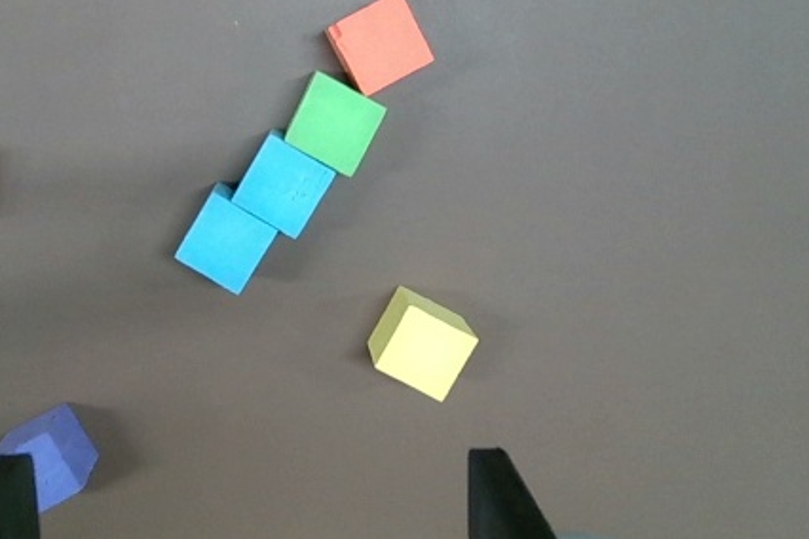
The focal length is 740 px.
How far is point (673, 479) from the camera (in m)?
0.671
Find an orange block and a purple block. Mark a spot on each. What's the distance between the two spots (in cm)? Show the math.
Orange block: at (380, 46), depth ≈ 54.2 cm
Purple block: at (63, 454), depth ≈ 59.1 cm
Offset across the image ≈ 40.6 cm
Depth offset = 59.1 − 54.2 = 4.9 cm
Distance = √(offset across the image² + depth offset²) = √(40.6² + 4.9²) = 40.9 cm
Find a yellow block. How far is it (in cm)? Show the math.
Position in the image: (422, 342)
Edges: (379, 322), (464, 366)
Size in pixels = √((464 − 379)² + (366 − 322)²) = 96 px
True size ≈ 7.5 cm
Depth = focal length × true size ÷ size in pixels = 740 × 7.5 ÷ 96 = 57.8 cm
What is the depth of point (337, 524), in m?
0.671
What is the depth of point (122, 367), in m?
0.642
